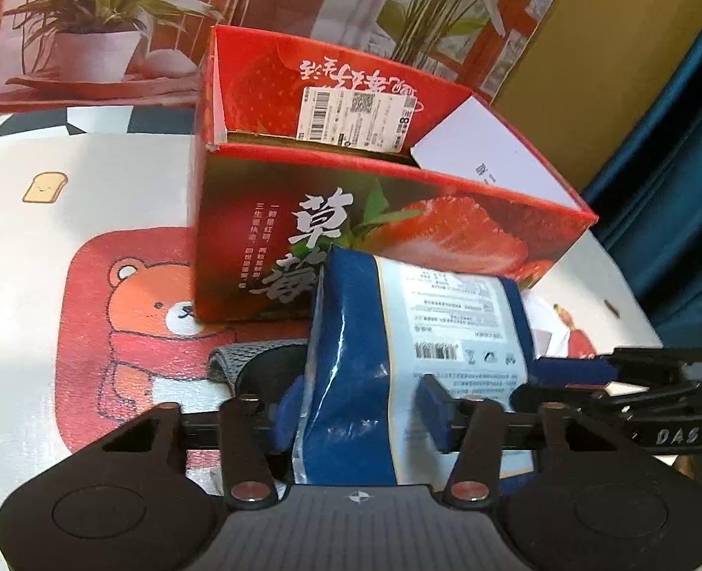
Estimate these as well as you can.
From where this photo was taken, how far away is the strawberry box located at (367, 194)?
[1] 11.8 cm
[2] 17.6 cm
2
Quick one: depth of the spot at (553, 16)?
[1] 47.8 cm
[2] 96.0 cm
1
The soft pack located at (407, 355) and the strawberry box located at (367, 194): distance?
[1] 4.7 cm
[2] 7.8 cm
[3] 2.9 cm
2
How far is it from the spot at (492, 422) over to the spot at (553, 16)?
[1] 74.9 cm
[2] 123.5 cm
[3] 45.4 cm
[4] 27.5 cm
1
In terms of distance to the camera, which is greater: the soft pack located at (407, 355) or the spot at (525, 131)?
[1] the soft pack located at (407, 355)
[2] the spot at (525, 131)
2
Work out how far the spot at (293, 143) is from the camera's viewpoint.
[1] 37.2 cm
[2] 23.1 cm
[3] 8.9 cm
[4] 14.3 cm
1
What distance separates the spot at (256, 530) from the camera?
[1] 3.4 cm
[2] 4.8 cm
2
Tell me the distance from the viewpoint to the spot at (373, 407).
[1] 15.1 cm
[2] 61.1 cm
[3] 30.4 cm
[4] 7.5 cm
1
